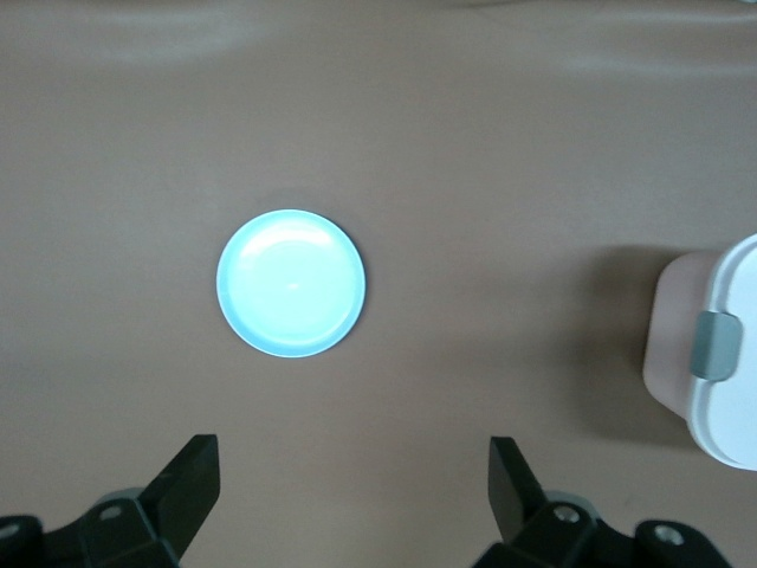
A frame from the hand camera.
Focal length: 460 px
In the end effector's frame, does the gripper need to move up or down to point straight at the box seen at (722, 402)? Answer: In the gripper frame, the vertical direction toward the box seen at (722, 402) is down.
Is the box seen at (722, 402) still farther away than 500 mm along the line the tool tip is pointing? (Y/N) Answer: N
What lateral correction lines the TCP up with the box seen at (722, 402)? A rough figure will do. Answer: Roughly 338 mm right for the box seen at (722, 402).
